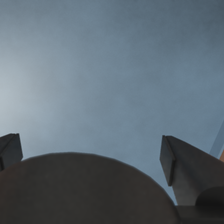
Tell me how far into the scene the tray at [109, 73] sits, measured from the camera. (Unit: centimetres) Roughly 23.5cm
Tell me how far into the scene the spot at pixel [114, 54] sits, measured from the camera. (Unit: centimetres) Roughly 22.7cm
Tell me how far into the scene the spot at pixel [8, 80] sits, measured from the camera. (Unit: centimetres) Roughly 23.8cm
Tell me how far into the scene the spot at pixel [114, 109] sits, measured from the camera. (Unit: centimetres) Roughly 25.2cm
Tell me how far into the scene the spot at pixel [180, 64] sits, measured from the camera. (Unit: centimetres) Roughly 23.1cm
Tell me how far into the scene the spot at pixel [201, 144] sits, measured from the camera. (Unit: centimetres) Roughly 27.1cm
